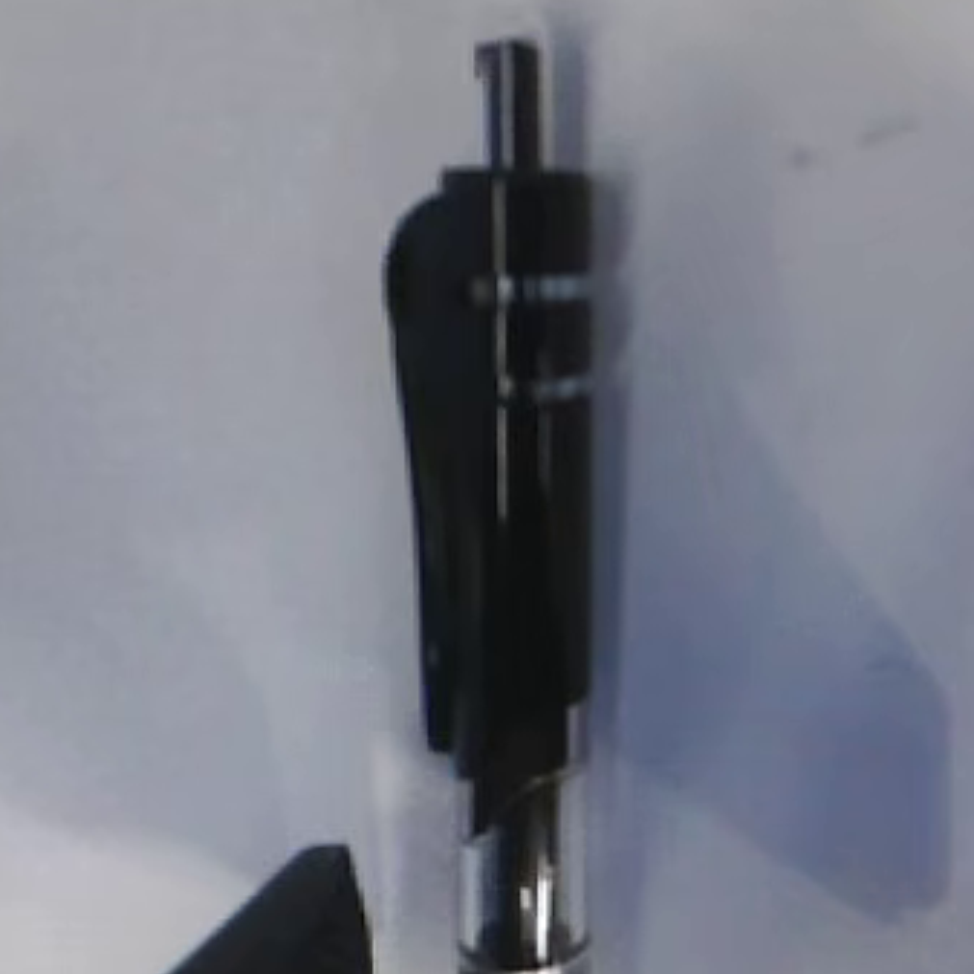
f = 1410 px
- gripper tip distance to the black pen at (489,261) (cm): 5.3
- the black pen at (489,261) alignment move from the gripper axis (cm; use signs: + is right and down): [-1.3, -5.1]
